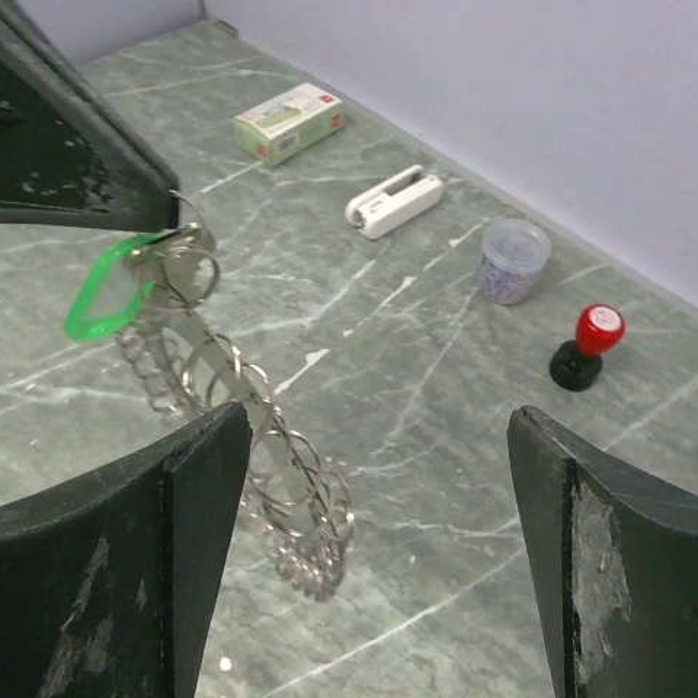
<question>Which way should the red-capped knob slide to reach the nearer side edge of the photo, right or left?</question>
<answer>right</answer>
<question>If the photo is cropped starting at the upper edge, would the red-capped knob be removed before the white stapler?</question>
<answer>no</answer>
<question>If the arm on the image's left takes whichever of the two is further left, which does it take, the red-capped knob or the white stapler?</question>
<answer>the white stapler</answer>
